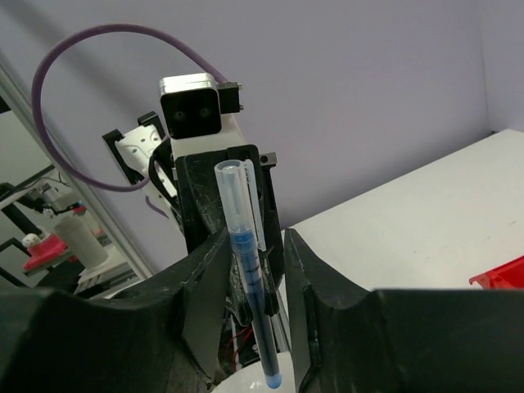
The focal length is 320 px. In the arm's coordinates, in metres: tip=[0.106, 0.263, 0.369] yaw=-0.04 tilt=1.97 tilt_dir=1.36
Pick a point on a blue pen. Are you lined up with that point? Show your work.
Blue pen: at (235, 175)
Spot straight below the gripper: below the image
Offset right in the image ≈ 0.006 m
Offset up in the image ≈ -0.012 m, ignoring height (the point only appears above the landing spot because of the viewpoint)
Image right, in the arm's axes = (cos(yaw), sin(yaw)) = (cos(-0.04), sin(-0.04)) = (0.999, -0.040)
Image up, in the arm's axes = (-sin(yaw), cos(yaw)) = (0.040, 0.999)
Move = offset right × image right + offset up × image up = 0.006 × (0.999, -0.040) + (-0.012) × (0.040, 0.999) = (0.006, -0.012) m
Goal = tip + move = (0.106, 0.263) + (0.006, -0.012) = (0.112, 0.251) m
Distance to move = √(0.006² + (-0.012)²) = 0.013 m
Lined up (within 0.02 m)? 0.013 < 0.02, so yes
